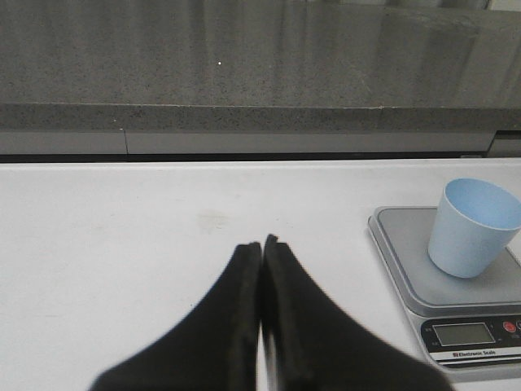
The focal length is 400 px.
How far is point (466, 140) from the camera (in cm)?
65.4
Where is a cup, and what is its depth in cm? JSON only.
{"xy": [461, 216], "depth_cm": 36.7}
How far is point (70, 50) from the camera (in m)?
0.67
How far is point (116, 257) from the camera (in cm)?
44.9
